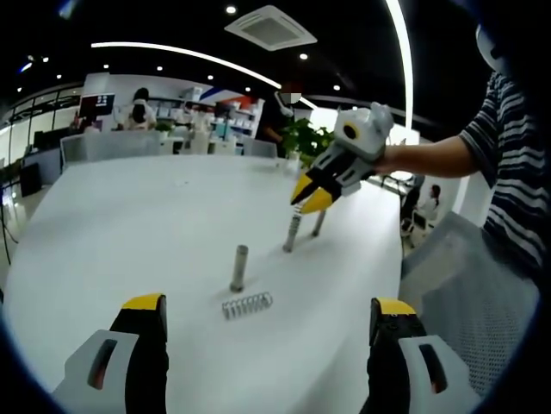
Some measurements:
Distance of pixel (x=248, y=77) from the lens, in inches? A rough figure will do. Approximately 163 inches.
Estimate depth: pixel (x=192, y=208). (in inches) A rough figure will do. Pixel (x=192, y=208) sits about 14 inches away.
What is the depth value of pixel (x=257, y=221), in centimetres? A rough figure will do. It's about 37 centimetres away.
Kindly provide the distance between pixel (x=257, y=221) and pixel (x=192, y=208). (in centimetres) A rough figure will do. It comes to 14 centimetres.
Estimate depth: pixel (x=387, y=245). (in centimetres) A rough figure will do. It's roughly 39 centimetres from the lens.
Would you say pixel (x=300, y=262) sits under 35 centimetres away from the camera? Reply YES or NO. YES
